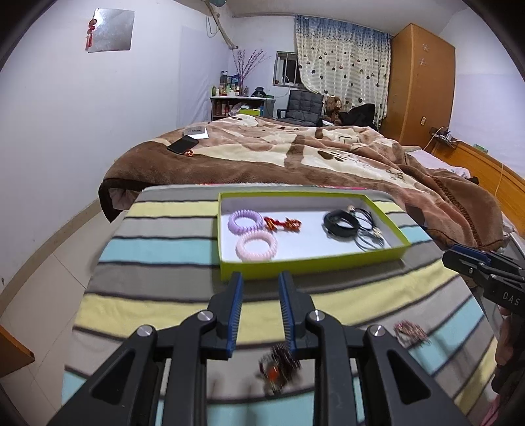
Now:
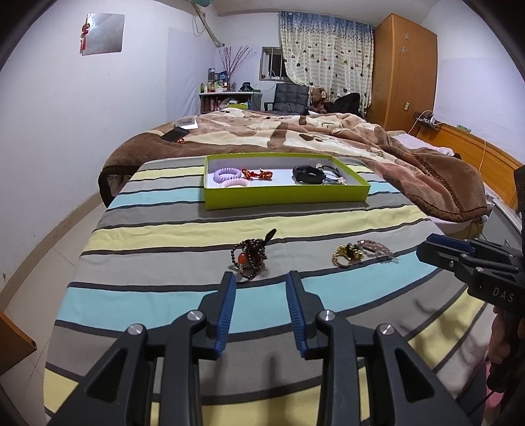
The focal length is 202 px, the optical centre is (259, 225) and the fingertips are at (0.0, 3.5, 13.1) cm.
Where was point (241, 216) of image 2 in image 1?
[267, 295]
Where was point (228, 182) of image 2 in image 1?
[248, 236]
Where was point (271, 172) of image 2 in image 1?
[299, 221]
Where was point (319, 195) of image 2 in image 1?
[357, 261]
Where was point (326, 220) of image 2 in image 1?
[364, 297]
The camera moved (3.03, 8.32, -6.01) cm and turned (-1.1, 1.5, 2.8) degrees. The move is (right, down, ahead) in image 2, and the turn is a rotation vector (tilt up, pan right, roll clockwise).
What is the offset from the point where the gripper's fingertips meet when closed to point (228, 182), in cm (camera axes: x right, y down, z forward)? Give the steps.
Same point in image 1: (248, 236)
Lens distortion: small
Corrected for the turn = (248, 236) rotated by (1.1, -1.5, -2.8) degrees = (243, 233)
Shift in y = 233 - 182 = 51 px
Pixels from centre = 233 - 225 = 8 px
Depth = (focal length * move down - pixels from centre * move ahead) / shift = (202 * 8.32 - 8 * (-6.01)) / 51 = (1680.64 - (-48.08)) / 51 = 1728.72 / 51 = 33.9 cm
Right of the camera = (x - centre x) * depth / focal length = (228 - 259) * 33.9 / 202 = -5.2 cm
Down from the camera = (y - centre y) * depth / focal length = (182 - 225) * 33.9 / 202 = -7.2 cm
Offset = (right, down, depth) - fingertips = (-5.2, -7.2, 33.9) - (0.0, 3.5, 13.1) = (-5.2, -10.7, 20.8) cm
Is that point where the fingertips would close? no
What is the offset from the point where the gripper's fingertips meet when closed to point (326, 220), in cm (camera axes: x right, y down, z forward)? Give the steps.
Same point in image 1: (364, 297)
Lens distortion: too large to triangulate
Depth by eye ≈ 27.2 cm
Right of the camera ≈ 9.3 cm
Down from the camera ≈ -0.6 cm
Offset = (right, down, depth) - fingertips = (9.3, -0.6, 27.2) - (0.0, 3.5, 13.1) = (9.3, -4.1, 14.1) cm
Is that point where the fingertips would close? no
